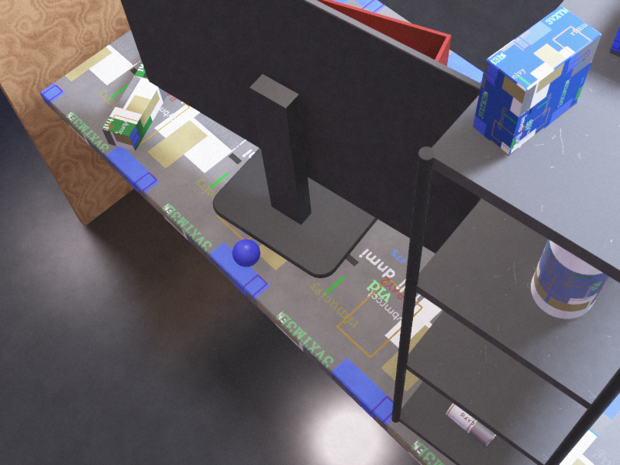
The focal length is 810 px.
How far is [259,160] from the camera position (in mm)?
1242

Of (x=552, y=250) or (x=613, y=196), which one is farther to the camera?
(x=552, y=250)

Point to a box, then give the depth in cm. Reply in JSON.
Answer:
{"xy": [534, 79], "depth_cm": 47.5}

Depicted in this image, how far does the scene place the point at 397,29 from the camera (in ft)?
4.241

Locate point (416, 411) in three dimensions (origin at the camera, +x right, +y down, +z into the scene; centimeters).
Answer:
(13.5, 22.7, 103.3)

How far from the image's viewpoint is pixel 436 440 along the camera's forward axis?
39.86 inches

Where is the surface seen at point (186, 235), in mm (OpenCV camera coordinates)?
(-184, 4, 1207)

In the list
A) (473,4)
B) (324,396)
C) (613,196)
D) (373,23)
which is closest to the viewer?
(613,196)

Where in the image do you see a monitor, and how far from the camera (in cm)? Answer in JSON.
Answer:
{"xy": [310, 118], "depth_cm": 98.6}

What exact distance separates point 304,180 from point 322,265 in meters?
0.125

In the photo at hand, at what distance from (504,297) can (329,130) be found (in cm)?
36.7

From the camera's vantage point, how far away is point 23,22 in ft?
4.869

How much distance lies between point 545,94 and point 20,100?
1.320 metres

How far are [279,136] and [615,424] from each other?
1.824 feet

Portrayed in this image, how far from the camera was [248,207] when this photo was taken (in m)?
1.201

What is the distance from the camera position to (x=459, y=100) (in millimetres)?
776

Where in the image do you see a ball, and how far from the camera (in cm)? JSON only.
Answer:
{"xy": [246, 253], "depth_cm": 113.2}

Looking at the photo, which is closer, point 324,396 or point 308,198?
point 308,198

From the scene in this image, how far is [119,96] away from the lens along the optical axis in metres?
1.334

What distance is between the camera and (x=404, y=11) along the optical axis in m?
2.293
